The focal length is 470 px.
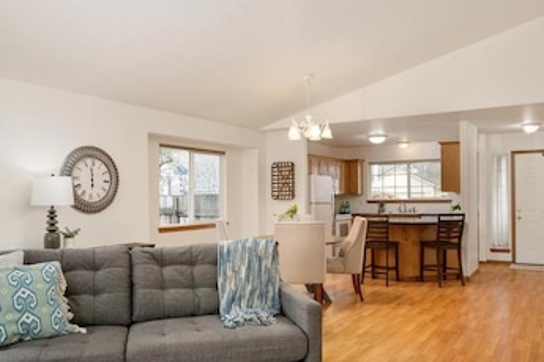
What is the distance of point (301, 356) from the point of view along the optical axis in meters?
2.51

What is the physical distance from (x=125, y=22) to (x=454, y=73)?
12.8 feet

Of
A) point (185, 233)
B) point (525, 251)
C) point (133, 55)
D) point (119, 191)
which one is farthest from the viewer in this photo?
point (525, 251)

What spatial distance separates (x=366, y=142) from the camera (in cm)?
888

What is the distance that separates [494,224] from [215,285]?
6.72 metres

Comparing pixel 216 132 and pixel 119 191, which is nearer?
pixel 119 191

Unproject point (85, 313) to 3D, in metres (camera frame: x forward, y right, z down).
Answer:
(2.77, -1.10, 0.80)

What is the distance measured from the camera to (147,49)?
429 centimetres

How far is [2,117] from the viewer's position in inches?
165

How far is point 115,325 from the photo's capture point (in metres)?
2.77

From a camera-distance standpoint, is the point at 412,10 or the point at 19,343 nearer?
the point at 19,343

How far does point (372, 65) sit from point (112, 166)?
3.23 meters

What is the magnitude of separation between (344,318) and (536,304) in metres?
2.32

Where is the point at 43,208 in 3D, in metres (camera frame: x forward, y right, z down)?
(4.48, -2.18, 0.27)

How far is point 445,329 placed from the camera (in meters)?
4.23

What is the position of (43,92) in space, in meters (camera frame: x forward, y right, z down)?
(4.52, -2.18, -0.84)

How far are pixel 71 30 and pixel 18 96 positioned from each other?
3.30 feet

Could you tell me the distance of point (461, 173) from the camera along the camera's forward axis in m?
6.72

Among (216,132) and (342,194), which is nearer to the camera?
(216,132)

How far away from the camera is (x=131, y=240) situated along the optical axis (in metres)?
5.32

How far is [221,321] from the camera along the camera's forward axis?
2.73 meters

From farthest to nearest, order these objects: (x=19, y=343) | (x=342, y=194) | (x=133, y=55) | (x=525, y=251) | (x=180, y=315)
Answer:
(x=342, y=194)
(x=525, y=251)
(x=133, y=55)
(x=180, y=315)
(x=19, y=343)

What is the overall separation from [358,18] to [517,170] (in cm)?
505
